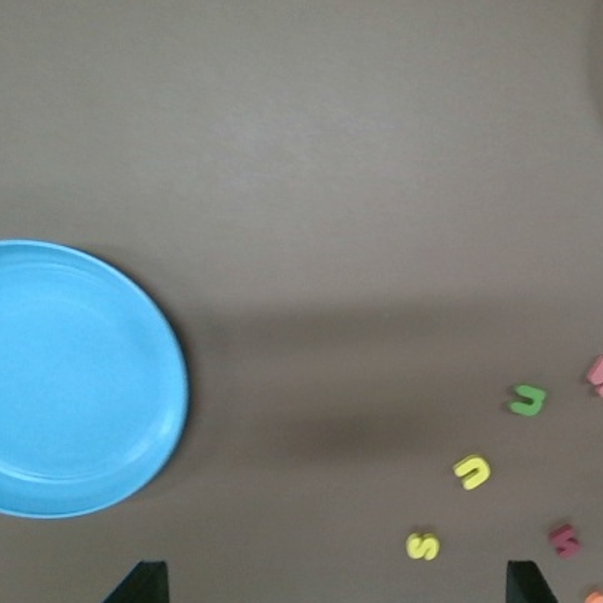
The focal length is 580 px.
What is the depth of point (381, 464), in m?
0.461
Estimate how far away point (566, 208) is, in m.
0.434
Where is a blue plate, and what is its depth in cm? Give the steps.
Pixel: (42, 390)
Edges: (42, 242), (42, 516)
Size in pixels = 516 - 242 = 274 px
Actual size ~ 19.7 cm
Depth = focal length * actual size / size in pixels = 580 * 19.7 / 274 = 41.7 cm
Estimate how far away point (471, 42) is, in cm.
40.0
